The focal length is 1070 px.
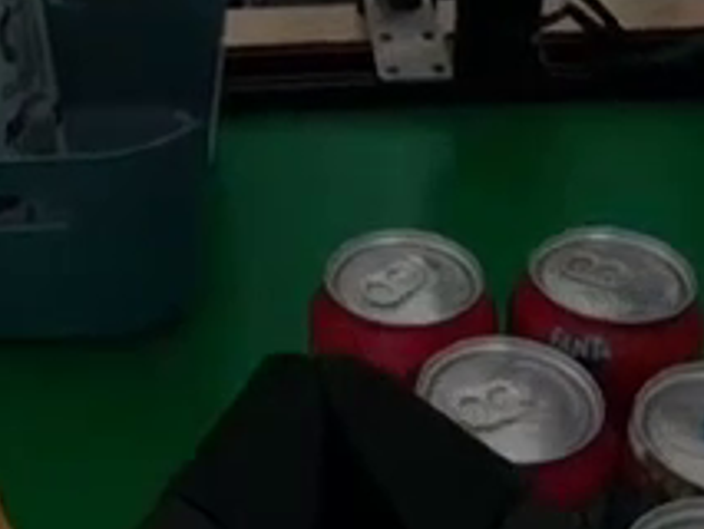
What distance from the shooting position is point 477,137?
70.5 centimetres

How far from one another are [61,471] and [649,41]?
1.697ft

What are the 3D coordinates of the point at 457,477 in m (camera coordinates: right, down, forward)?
(0.007, 0.015, 0.078)

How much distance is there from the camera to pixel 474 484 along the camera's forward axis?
0.077 meters

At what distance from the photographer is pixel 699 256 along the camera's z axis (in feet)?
1.969

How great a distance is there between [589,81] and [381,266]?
406mm

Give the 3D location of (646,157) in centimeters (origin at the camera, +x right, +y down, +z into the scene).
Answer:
(17.6, -6.6, 68.0)

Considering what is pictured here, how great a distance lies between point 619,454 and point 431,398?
5.6 centimetres

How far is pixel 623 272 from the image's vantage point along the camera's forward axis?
0.379 metres

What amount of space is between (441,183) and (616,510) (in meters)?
0.354

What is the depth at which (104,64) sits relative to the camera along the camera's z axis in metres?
0.690

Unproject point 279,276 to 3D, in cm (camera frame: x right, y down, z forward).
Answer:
(-4.1, 0.6, 58.0)

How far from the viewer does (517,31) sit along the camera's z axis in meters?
0.723

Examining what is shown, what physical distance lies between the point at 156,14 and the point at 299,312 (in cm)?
23.8

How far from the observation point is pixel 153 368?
1.701ft

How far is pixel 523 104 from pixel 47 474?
1.379 ft

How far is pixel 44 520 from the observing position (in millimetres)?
442

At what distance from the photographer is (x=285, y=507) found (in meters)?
0.072
